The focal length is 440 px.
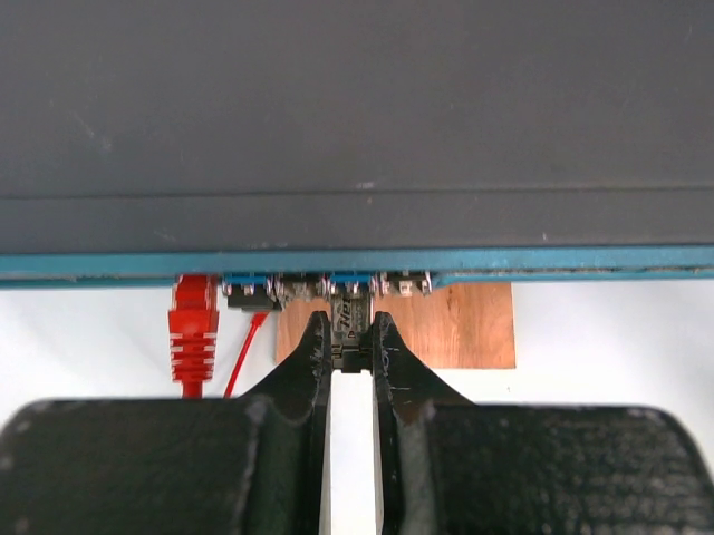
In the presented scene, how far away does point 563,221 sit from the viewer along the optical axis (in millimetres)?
116

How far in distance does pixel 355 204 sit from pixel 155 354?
0.372m

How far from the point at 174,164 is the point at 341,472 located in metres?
0.351

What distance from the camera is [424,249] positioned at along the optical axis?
0.115 meters

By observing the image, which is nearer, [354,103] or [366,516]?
[354,103]

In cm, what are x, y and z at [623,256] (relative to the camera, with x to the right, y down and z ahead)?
(7.0, -0.4, 11.6)

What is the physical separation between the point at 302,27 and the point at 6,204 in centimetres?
9.5

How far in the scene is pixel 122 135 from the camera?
0.120 metres

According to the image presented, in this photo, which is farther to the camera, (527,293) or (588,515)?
(527,293)

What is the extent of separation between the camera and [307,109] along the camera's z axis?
0.121m

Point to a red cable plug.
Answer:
(194, 329)

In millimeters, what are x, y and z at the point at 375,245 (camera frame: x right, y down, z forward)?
(4, -7, 115)

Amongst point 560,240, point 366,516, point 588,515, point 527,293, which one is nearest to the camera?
point 588,515

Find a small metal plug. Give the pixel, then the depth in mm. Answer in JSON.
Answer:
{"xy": [351, 317], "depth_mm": 135}

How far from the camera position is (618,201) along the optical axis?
11.7 centimetres

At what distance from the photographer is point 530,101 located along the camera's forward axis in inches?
4.78

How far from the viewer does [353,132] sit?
0.120 metres

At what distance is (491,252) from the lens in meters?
0.115

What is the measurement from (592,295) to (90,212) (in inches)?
16.71
